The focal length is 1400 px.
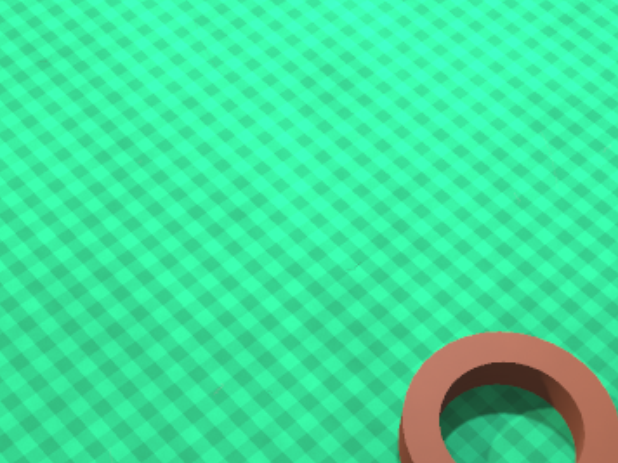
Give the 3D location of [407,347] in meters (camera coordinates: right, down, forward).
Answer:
(0.055, 0.065, 0.786)

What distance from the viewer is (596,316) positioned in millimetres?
805

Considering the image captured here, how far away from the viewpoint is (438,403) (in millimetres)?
739

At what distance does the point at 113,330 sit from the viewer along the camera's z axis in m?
0.78

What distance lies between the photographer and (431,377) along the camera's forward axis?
0.75 m

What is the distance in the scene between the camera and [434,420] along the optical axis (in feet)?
2.40

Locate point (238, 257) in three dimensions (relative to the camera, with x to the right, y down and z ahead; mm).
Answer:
(-41, 15, 817)

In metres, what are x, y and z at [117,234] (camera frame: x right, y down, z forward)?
(-0.113, 0.002, 0.822)

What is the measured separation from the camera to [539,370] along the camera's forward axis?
75.4 cm

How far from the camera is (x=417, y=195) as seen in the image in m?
0.85

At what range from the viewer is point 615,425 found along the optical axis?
2.416ft

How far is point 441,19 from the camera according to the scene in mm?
940
